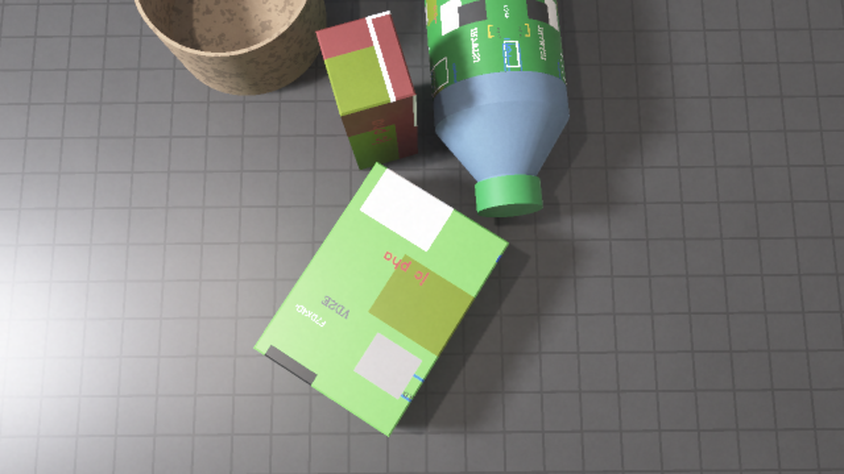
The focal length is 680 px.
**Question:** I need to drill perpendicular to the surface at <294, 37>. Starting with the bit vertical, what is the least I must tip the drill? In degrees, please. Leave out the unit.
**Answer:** 89

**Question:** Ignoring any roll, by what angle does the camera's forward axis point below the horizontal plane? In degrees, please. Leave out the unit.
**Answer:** 81

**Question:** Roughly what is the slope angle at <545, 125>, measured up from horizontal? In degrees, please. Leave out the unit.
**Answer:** 51

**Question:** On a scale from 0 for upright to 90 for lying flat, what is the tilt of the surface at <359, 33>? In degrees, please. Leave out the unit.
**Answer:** 90

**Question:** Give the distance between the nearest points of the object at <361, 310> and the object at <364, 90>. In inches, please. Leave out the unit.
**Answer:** 0.3

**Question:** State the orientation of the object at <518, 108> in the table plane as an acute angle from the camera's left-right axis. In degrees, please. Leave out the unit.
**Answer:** 86

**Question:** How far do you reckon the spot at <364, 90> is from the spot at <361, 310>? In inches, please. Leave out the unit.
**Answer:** 3.7

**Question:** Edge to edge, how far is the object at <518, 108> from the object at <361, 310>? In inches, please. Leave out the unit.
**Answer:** 0.2

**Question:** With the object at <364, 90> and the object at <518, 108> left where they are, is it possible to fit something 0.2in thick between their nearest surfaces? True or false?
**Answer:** True

